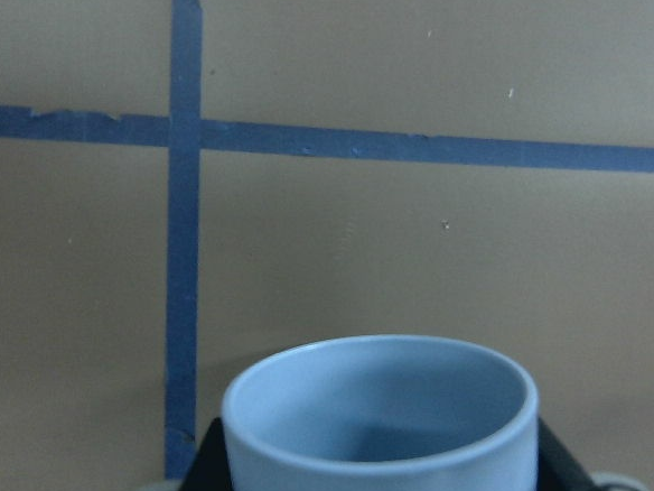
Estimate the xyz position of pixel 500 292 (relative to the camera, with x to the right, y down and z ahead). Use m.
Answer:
(0.063, 0.017, 0.188)

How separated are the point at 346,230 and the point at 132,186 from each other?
71mm

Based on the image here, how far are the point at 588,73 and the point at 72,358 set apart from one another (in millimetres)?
204

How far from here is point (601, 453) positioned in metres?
0.196

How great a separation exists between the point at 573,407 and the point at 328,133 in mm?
136

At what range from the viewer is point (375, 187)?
179 mm

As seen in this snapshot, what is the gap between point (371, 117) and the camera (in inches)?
7.02

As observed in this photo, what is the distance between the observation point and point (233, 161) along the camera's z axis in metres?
0.172

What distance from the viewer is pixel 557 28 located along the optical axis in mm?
187

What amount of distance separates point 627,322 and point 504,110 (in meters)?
0.093

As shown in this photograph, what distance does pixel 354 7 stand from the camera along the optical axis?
17.6 centimetres

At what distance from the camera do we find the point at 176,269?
17.0 cm

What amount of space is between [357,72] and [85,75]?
8.7cm

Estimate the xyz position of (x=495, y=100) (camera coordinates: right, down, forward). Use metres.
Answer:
(0.060, -0.052, 0.185)

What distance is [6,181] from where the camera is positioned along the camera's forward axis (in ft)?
0.532

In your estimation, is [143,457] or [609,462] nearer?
[143,457]

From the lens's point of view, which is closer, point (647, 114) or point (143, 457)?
point (143, 457)

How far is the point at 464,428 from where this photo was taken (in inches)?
6.54

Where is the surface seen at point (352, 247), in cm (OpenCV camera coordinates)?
(0.9, 0.1, 17.9)

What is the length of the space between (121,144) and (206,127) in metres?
0.027

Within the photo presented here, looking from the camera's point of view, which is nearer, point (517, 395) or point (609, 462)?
point (517, 395)
